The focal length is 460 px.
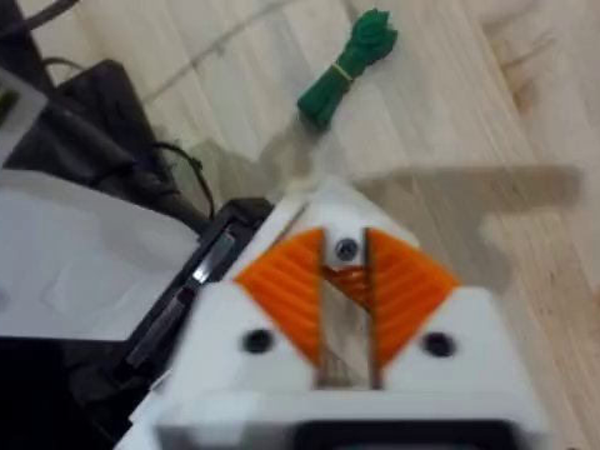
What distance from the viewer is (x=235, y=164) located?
399 millimetres

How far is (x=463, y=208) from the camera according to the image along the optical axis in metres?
0.355

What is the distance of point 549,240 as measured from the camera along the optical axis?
13.46 inches

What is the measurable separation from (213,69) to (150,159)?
3.70 inches

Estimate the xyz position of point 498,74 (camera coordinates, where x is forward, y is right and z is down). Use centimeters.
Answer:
(33.9, 15.2, -11.6)

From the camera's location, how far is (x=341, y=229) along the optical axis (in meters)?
0.198

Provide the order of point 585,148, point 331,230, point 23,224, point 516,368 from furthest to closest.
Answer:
point 585,148 > point 331,230 > point 23,224 > point 516,368

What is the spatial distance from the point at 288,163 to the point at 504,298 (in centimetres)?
20.8

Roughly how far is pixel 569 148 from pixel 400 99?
0.134 meters

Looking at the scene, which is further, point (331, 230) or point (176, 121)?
point (176, 121)

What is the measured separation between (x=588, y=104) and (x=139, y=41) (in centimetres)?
37.1

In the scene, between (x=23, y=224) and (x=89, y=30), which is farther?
(x=89, y=30)

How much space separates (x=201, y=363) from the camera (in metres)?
0.134

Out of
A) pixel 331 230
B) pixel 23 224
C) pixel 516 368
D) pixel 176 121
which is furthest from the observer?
pixel 176 121

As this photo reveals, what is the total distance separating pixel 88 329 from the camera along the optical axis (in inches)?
7.78

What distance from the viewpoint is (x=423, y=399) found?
10.7cm

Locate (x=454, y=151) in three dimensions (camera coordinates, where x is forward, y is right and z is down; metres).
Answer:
(0.352, 0.122, -0.058)

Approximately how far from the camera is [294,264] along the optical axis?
0.174 meters

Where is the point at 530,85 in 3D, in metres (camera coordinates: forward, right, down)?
(0.334, 0.176, -0.106)

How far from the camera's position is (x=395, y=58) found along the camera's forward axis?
356 mm

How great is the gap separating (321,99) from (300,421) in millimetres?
287

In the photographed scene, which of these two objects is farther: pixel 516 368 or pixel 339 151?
pixel 339 151

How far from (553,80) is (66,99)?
404 millimetres
